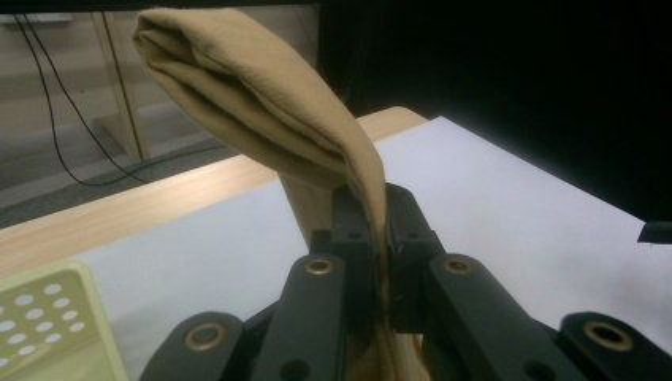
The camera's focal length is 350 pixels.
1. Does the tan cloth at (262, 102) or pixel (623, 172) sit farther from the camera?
Pixel (623, 172) is more distant.
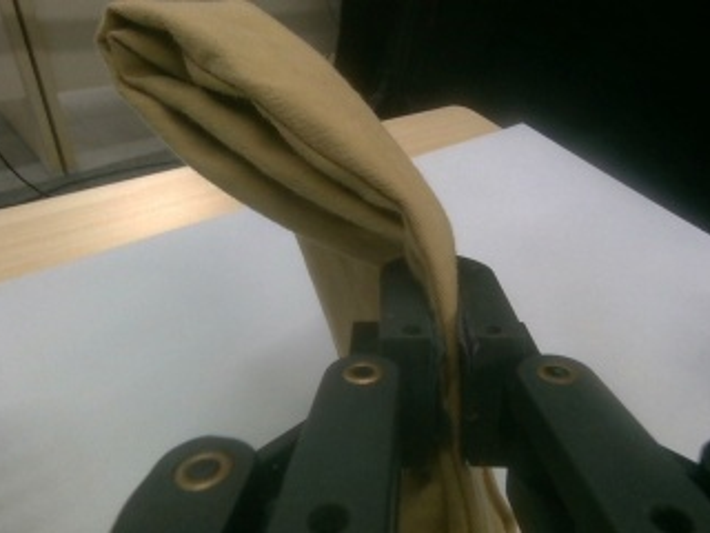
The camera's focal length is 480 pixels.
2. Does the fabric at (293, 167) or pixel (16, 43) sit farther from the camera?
Pixel (16, 43) is more distant.
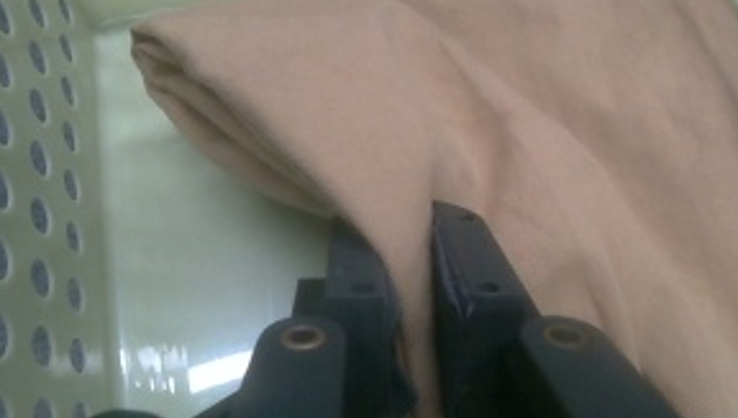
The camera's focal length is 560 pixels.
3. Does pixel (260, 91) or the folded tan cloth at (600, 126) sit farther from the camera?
The folded tan cloth at (600, 126) is more distant.
